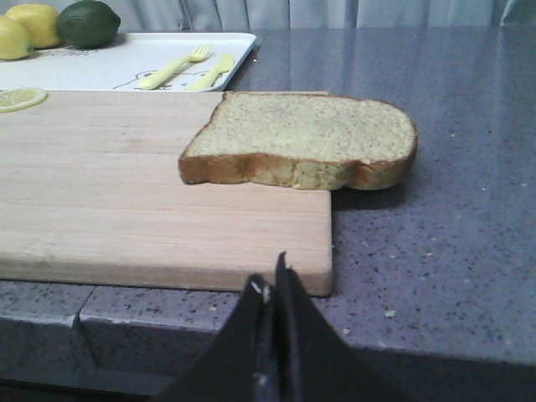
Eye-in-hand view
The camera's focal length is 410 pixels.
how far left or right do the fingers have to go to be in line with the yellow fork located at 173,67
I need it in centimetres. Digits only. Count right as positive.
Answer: -11.4
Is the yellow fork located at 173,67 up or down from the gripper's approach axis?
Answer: up
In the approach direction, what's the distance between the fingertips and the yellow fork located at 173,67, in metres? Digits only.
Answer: 0.411
